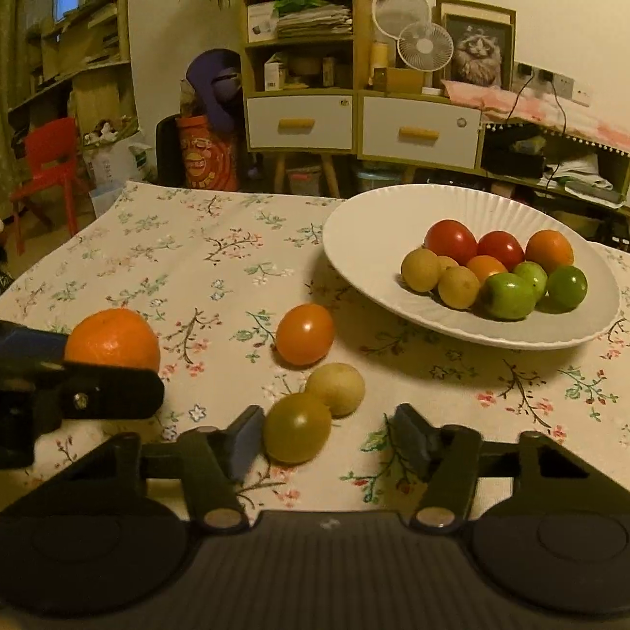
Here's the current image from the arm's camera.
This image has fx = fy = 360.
- After turning the printed photo 180 degrees, which side of the orange-red tomato at (306, 329) is the tan round fruit at (459, 285) on, left or right?
- left
- Which side of the photo is the tan round fruit at (459, 285) on, right or left?
- right
- To drag the orange-red tomato at (306, 329) away from the small orange tomato at (483, 265), should I pull it leftward in the picture?
- yes
- Would you be wrong to say the small orange tomato at (483, 265) is in neither the centre nor the right of the picture?
- yes
